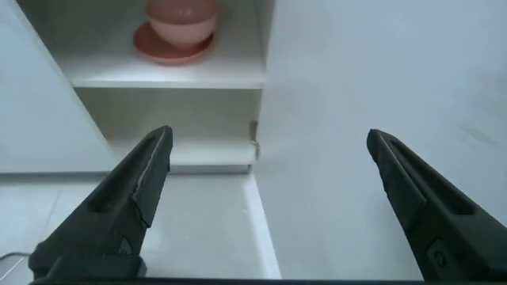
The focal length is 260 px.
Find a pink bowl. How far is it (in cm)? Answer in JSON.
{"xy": [182, 18], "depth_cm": 54.9}
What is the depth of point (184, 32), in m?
0.485
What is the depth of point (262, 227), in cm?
72.7
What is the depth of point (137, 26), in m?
0.594
